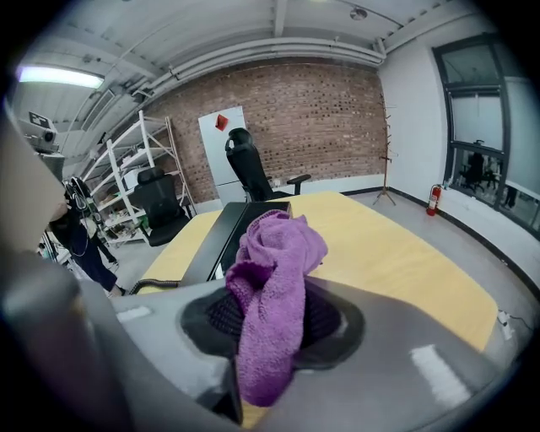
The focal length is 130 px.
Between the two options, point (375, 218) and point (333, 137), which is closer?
point (375, 218)

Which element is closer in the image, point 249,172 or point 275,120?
point 249,172

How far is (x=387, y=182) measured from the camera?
194.6 centimetres

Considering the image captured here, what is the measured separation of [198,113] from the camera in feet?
4.844

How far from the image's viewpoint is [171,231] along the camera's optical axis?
3.429 feet

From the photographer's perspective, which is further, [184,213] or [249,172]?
[184,213]

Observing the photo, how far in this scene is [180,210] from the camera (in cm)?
137.1

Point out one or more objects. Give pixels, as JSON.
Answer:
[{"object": "cloth", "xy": [271, 295]}]

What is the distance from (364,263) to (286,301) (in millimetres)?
162

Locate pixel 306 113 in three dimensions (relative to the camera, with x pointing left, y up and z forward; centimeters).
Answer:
(-49.1, 147.7, 155.9)

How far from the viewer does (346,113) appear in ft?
5.019

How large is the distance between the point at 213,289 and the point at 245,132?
918 millimetres

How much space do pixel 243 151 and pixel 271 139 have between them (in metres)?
1.201

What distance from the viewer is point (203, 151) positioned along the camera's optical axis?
1.741m

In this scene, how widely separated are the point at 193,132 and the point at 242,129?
1518 millimetres

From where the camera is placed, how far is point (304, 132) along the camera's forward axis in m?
1.680

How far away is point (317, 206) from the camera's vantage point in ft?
1.232

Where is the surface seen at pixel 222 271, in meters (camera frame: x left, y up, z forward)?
(0.056, -0.063, 0.126)
